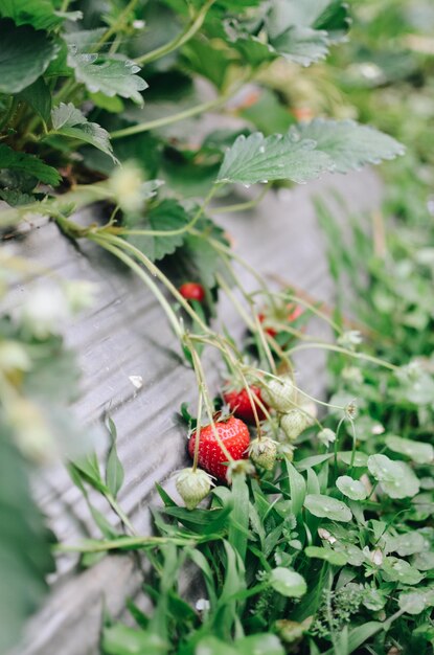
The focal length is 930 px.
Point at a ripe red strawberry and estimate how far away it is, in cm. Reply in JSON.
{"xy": [213, 449], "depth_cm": 46.3}
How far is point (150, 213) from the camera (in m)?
0.550
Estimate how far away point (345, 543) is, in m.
0.467
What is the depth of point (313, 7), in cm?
58.5
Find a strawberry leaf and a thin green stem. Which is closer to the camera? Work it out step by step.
Strawberry leaf: pixel (273, 159), depth ≈ 49.4 cm
Thin green stem: pixel (120, 544), depth ≈ 41.5 cm
Depths: 41.5 < 49.4
Closer to the camera: thin green stem
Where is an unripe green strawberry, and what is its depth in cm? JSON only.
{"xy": [192, 487], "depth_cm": 44.0}
